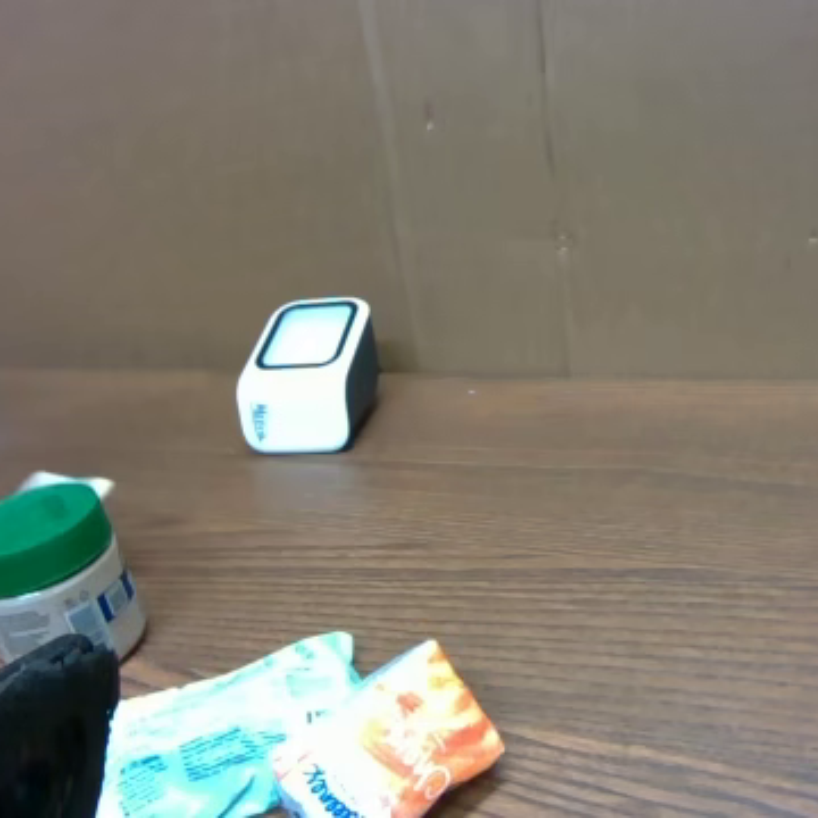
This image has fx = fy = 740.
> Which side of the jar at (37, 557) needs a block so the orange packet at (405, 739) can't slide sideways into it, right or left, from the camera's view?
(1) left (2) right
2
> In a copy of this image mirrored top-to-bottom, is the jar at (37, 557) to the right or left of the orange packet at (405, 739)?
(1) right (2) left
2
